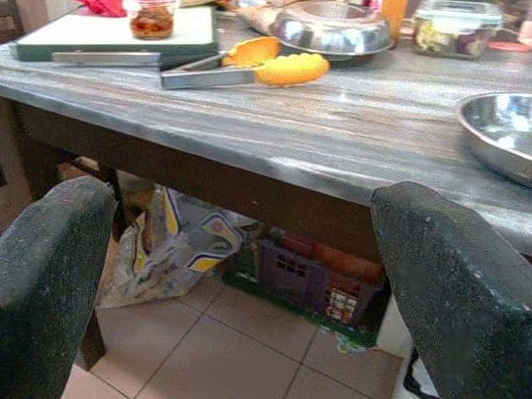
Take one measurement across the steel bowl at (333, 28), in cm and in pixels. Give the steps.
Real span ~ 15.7 cm
Endpoints: (276, 18), (391, 39)
Span in the image = sqrt((391 - 276)**2 + (39 - 18)**2) = 117 px
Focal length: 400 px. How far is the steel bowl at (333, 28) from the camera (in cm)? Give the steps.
Depth = focal length * real span / span in the image = 400 * 15.7 / 117 = 53.7 cm
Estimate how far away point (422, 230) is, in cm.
7.8
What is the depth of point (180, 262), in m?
0.936
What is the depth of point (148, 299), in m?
1.052
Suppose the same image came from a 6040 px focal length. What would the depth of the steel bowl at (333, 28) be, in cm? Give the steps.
Depth = focal length * real span / span in the image = 6040 * 15.7 / 117 = 810.5 cm
